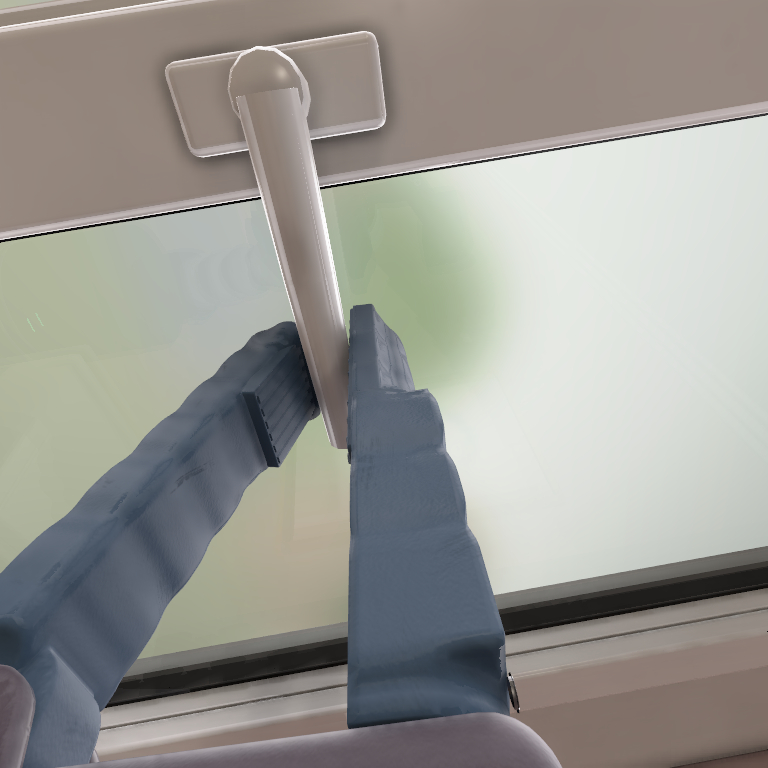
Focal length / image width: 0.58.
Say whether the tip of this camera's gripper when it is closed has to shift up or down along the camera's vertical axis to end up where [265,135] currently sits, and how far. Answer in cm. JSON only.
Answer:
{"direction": "up", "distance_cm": 5.0}

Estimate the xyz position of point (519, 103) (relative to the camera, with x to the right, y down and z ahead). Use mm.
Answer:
(50, -103, 169)

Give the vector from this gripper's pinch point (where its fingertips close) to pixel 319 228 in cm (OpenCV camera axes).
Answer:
(-0.7, -3.1, -5.5)

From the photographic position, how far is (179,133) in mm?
163

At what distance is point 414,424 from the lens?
4.18 inches

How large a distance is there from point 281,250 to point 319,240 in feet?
0.039

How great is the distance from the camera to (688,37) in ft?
0.537

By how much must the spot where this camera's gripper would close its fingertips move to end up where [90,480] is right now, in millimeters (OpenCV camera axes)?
(-242, 99, 205)

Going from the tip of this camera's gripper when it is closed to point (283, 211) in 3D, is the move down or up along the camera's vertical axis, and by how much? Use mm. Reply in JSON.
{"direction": "up", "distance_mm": 34}

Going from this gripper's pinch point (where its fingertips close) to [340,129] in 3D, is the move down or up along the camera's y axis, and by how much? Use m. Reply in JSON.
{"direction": "up", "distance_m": 0.072}

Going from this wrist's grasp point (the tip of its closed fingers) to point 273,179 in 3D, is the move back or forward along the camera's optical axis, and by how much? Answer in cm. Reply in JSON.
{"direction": "back", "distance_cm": 6.5}

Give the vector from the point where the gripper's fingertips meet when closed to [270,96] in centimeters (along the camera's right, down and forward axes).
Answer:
(-1.7, -5.8, -7.5)

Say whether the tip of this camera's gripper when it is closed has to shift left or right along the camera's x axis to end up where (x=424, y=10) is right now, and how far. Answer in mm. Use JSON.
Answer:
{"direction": "right", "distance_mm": 25}

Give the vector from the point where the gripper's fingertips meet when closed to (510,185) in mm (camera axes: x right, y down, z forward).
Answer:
(104, -129, 143)

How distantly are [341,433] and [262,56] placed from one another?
0.394 feet

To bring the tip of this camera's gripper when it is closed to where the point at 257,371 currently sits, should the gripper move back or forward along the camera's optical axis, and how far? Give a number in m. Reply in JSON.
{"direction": "back", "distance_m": 0.042}

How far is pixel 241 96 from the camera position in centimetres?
11.9

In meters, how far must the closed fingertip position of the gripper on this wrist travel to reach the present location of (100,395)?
0.281

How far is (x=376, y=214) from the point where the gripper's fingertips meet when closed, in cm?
17.9

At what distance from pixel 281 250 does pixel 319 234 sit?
0.041ft
